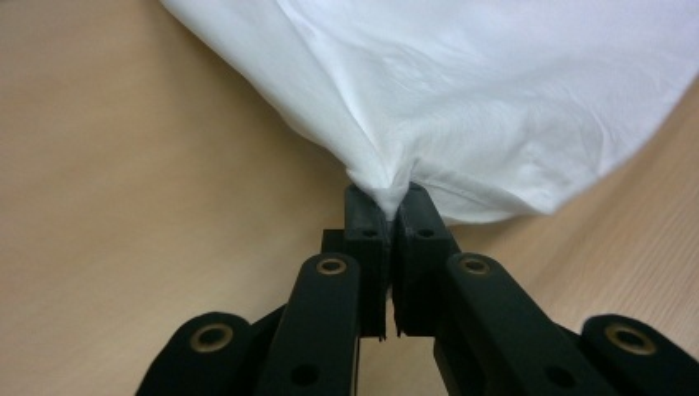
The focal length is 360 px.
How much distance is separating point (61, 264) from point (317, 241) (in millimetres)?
132

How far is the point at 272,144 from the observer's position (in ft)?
0.777

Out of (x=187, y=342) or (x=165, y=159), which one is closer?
(x=187, y=342)

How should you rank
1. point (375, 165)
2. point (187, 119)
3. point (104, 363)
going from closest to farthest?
point (375, 165), point (104, 363), point (187, 119)

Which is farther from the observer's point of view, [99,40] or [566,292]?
[99,40]

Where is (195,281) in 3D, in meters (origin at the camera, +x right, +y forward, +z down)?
(-0.078, 0.181, 0.042)

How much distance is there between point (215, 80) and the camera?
0.276m

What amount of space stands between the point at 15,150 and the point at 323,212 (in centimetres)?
20.9

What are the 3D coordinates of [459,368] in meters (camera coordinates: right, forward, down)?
(0.021, 0.069, 0.033)

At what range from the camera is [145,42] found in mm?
312

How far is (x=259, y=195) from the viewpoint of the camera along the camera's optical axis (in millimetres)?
212

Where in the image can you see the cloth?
[462,91]

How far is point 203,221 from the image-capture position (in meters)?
0.201

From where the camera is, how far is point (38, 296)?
0.174 meters

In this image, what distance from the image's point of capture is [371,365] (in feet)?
0.538

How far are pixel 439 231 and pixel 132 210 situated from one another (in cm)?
19.0

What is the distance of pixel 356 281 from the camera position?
2.73 inches

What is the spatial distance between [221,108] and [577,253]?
244mm
